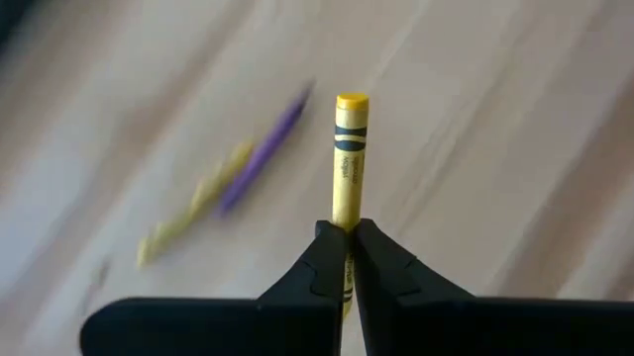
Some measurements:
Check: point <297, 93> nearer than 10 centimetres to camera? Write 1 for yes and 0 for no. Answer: 0
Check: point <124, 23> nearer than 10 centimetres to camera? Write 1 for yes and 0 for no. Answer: 0
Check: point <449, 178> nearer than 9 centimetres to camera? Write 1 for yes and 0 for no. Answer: 0
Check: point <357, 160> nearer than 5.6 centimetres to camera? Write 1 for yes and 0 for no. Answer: 0
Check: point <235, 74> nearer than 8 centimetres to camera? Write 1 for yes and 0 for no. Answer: 0
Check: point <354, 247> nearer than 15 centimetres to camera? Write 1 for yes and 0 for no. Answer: 1
